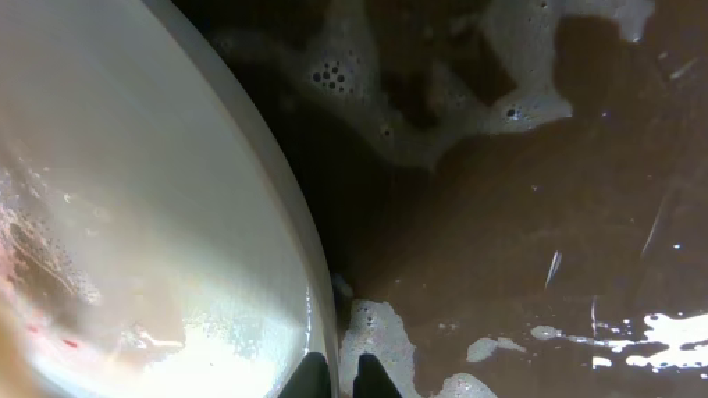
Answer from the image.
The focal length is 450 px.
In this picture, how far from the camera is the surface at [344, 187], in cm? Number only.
8.9
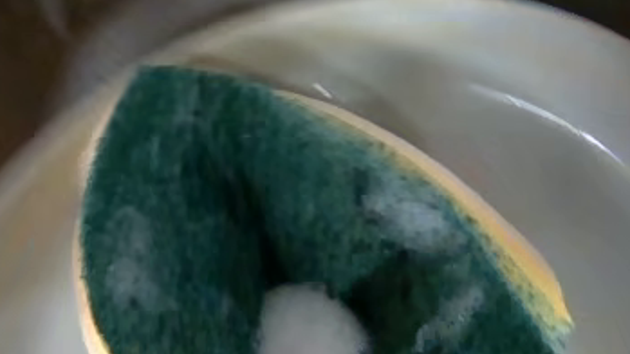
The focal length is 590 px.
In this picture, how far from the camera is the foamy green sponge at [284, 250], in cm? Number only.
8.5
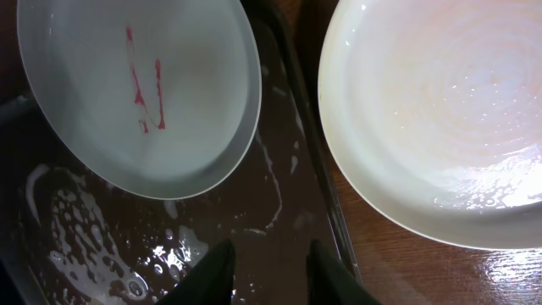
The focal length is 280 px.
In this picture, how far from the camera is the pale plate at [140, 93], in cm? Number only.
21.6
